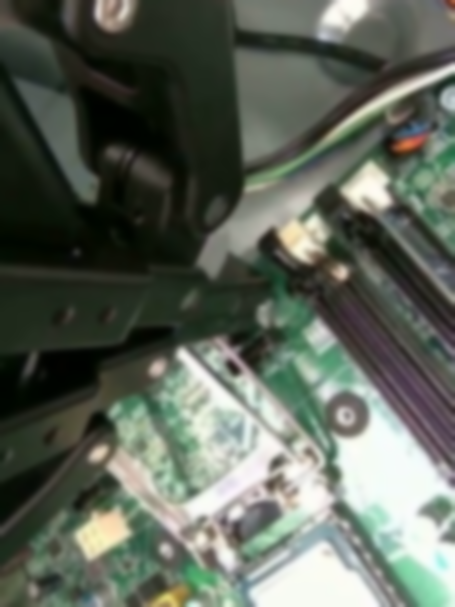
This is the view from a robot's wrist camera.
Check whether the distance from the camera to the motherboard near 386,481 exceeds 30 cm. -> No
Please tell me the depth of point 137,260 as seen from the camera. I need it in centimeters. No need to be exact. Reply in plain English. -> Roughly 10 cm.
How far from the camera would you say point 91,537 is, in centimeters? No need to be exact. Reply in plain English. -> Estimated at 20 cm.
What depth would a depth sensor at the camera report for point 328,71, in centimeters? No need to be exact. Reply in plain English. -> It's roughly 18 cm from the lens.
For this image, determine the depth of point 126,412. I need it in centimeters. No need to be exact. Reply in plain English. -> I'd estimate 20 cm.
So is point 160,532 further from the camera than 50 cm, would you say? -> No
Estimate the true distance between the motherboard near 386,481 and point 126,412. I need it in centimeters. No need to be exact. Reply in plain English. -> Just about 8 cm.
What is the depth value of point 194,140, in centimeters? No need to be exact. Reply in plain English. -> Approximately 10 cm.
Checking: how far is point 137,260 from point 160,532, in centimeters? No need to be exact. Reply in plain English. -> I get 13 cm.
